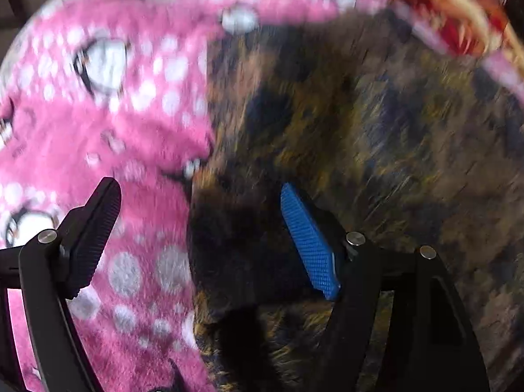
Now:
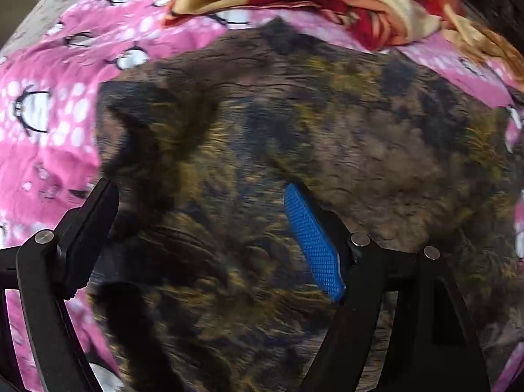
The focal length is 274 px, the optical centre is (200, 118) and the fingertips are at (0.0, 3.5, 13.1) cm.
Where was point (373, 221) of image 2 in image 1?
[472, 226]
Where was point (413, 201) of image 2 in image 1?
[498, 208]
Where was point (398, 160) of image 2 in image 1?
[491, 166]
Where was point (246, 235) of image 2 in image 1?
[378, 233]
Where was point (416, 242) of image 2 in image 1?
[498, 248]
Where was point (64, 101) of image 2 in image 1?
[149, 57]
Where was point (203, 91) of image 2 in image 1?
[338, 65]
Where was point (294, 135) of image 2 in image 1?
[420, 127]
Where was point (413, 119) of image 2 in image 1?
[498, 128]
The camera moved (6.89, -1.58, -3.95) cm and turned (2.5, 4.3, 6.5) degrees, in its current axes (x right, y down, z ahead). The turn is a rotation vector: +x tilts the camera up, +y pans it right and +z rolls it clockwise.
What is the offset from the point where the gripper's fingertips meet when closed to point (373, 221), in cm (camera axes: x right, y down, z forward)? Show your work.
Same point in image 1: (472, 226)
Lens distortion: too large to triangulate
Estimated depth ~ 16.1 cm
Right of the camera ~ 12.8 cm
Down from the camera ~ 7.6 cm
Offset = (right, down, depth) - fingertips = (12.8, 7.6, 16.1) - (0.0, 3.5, 13.1) = (12.8, 4.1, 3.0) cm
Would the fingertips close on that exact spot? no
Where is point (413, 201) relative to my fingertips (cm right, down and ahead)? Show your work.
Same point in image 1: (498, 208)
Lens distortion: too large to triangulate
Estimated depth ~ 16.2 cm
Right of the camera ~ 17.0 cm
Down from the camera ~ 6.7 cm
Offset = (right, down, depth) - fingertips = (17.0, 6.7, 16.2) - (0.0, 3.5, 13.1) = (17.0, 3.2, 3.1) cm
Would the fingertips close on that exact spot? no
